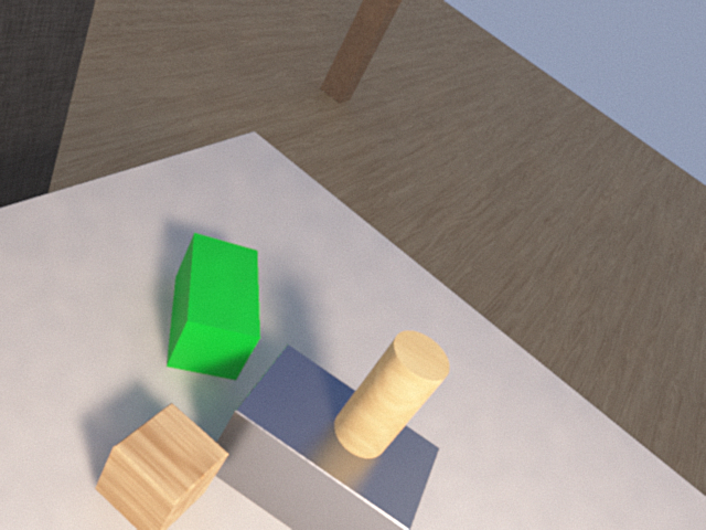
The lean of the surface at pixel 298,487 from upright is 0 deg.
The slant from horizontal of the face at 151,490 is 89 deg.
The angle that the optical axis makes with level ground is 34 deg.
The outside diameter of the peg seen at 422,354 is 3 cm.
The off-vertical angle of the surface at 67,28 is 0 deg.
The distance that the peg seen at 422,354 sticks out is 7 cm.
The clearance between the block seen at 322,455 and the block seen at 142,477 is 1 cm.
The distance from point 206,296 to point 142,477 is 13 cm.
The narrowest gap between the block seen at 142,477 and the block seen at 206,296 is 6 cm.
